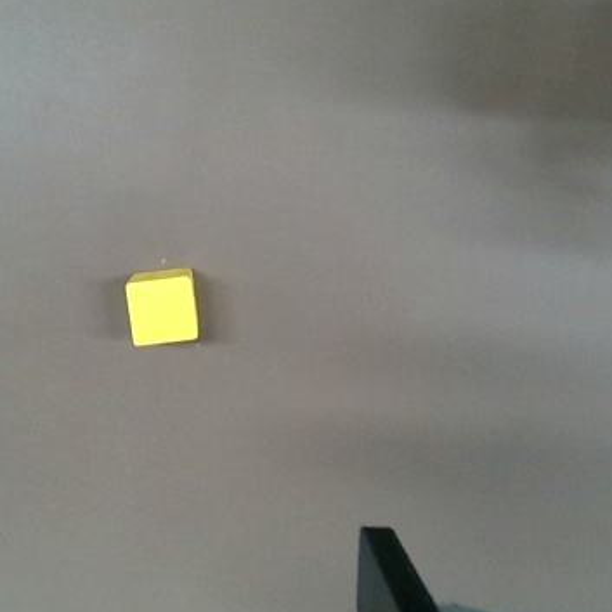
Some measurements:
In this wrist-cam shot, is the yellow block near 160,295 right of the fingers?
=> nope
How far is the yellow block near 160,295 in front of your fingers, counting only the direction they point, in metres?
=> 0.35 metres
